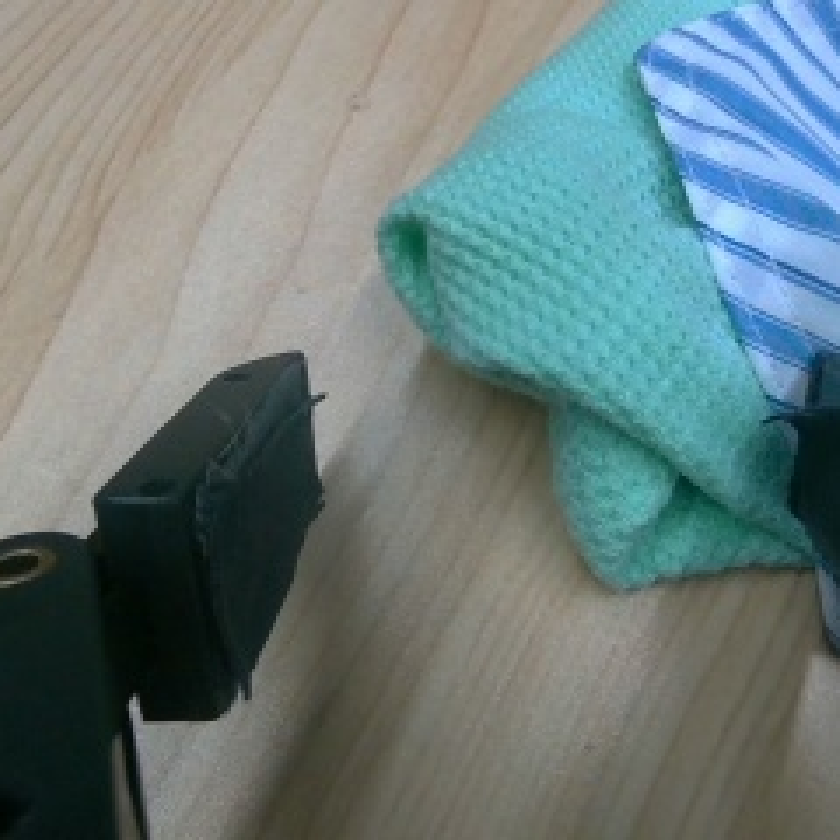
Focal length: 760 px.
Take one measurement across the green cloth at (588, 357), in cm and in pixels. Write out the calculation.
Real span ≈ 7.8 cm
Endpoints: (547, 64), (621, 587)
Span in the image = sqrt((621 - 547)^2 + (587 - 64)^2) = 528 px
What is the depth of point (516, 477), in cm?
10.8
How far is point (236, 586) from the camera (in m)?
0.070
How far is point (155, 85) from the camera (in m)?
0.137
